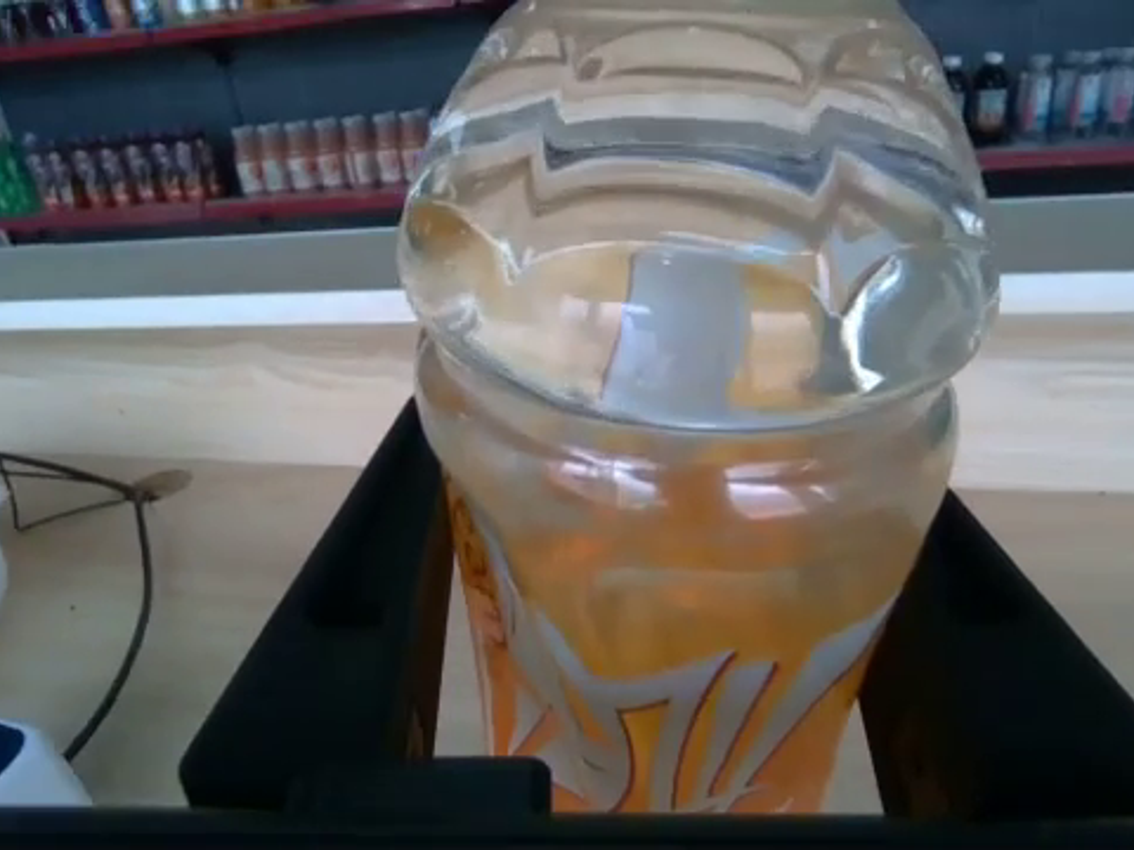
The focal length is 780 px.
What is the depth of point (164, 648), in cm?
40.7
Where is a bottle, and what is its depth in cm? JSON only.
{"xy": [991, 81], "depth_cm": 145.6}
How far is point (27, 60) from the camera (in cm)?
185.3
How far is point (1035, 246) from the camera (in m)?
0.310
